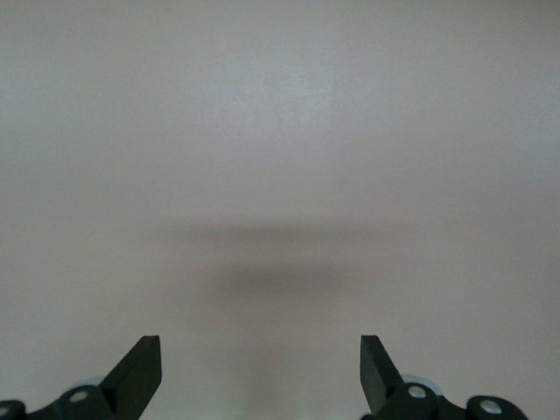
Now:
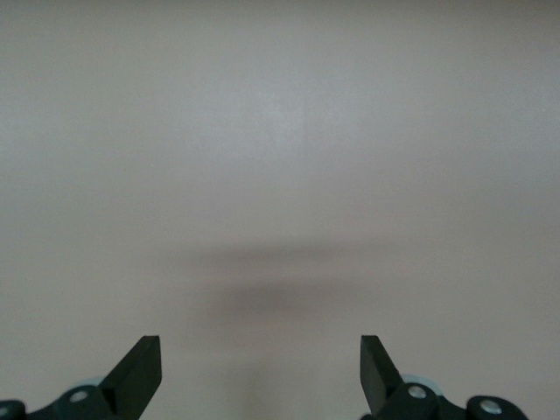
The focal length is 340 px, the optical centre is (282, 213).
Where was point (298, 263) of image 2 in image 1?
[313, 251]
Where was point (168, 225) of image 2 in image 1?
[178, 201]
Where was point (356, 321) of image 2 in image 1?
[368, 315]
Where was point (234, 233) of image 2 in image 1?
[248, 215]
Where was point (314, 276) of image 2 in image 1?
[328, 266]
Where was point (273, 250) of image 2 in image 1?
[288, 236]
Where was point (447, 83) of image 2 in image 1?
[489, 70]
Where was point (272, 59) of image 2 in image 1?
[303, 29]
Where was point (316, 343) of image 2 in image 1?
[324, 334]
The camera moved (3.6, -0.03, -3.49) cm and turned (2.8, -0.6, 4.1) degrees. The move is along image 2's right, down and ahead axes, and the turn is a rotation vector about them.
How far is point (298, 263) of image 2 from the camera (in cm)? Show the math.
In image 1: (313, 251)
Lens distortion: small
Corrected for the turn = (313, 251) rotated by (-2.8, 0.6, -4.1) degrees = (320, 265)
Disparity in x = 320 - 298 = 22 px
Pixels from centre = 320 - 282 = 38 px
Depth = (focal length × move right - pixels from centre × move ahead) / disparity = (340 × 3.6 - 38 × (-3.49)) / 22 = (1224 - (-132.62)) / 22 = 1356.62 / 22 = 61.7 cm
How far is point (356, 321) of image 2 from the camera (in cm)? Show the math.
In image 1: (368, 315)
Lens distortion: small
Corrected for the turn = (368, 315) rotated by (-2.8, 0.6, -4.1) degrees = (381, 327)
Disparity in x = 381 - 356 = 25 px
Pixels from centre = 381 - 282 = 99 px
Depth = (focal length × move right - pixels from centre × move ahead) / disparity = (340 × 3.6 - 99 × (-3.49)) / 25 = (1224 - (-345.51)) / 25 = 1569.51 / 25 = 62.8 cm
